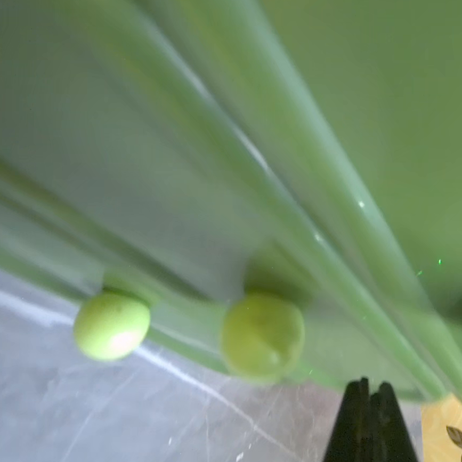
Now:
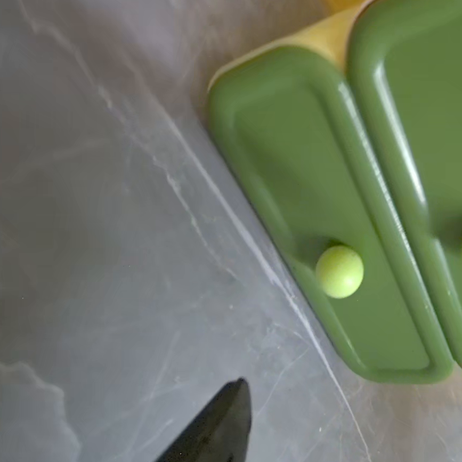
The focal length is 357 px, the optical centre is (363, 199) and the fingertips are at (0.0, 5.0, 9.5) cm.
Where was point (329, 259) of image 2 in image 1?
[86, 317]
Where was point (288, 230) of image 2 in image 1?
[43, 261]
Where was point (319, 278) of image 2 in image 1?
[81, 339]
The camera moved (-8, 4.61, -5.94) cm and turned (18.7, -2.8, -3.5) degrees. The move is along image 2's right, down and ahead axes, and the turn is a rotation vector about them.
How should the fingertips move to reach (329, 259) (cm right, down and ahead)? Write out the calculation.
Match in image 1: (86, 317)
Lens distortion: small
With the camera's turn undone = (86, 317) rotated by (-18.7, 2.8, 3.5) degrees = (57, 438)
Parallax in x = 57 − 329 = -272 px
Pixels from centre = 57 − 363 = -306 px
Depth = (focal length × move right − pixels from centre × move ahead) / parallax = (357 × (-8) − (-306) × (-5.94)) / (-272) = (-2856 − 1817.64) / (-272) = -4673.64 / (-272) = 17.2 cm
Right of the camera ≈ -1.6 cm
Down from the camera ≈ 2.7 cm
Offset = (right, down, depth) − fingertips = (-1.6, 2.7, 17.2) − (0.0, 5.0, 9.5) = (-1.6, -2.3, 7.7) cm
Would the fingertips close on that exact spot? no
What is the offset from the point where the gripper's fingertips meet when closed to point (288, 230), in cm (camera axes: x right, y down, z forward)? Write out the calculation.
Match in image 1: (43, 261)
Lens distortion: small
With the camera's turn undone = (43, 261) rotated by (-18.7, 2.8, 3.5) degrees = (34, 365)
Parallax in x = 34 − 288 = -254 px
Pixels from centre = 34 − 363 = -329 px
Depth = (focal length × move right − pixels from centre × move ahead) / parallax = (357 × (-8) − (-329) × (-5.94)) / (-254) = (-2856 − 1954.26) / (-254) = -4810.26 / (-254) = 18.9 cm
Right of the camera = (x − centre x) × depth / focal length = (288 − 363) × 18.9 / 357 = -4.0 cm
Down from the camera = (y − centre y) × depth / focal length = (230 − 199) × 18.9 / 357 = 1.6 cm
Offset = (right, down, depth) − fingertips = (-4.0, 1.6, 18.9) − (0.0, 5.0, 9.5) = (-4.0, -3.4, 9.4) cm
Would the fingertips close on that exact spot? no
